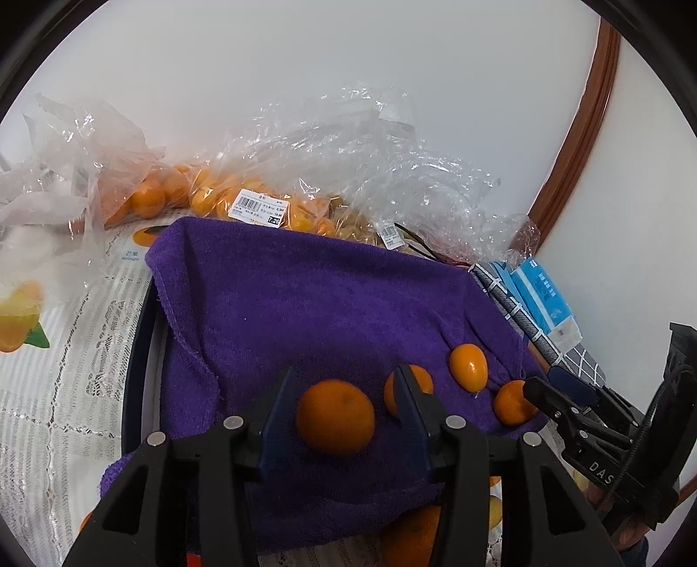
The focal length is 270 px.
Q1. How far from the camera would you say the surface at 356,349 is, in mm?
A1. 193 mm

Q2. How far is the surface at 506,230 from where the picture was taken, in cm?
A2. 53.0 cm

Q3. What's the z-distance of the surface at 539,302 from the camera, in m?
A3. 0.336 m

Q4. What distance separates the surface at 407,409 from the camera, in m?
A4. 0.091 m

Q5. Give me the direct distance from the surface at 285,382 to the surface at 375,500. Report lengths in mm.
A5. 62 mm

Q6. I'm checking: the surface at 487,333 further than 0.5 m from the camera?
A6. Nope

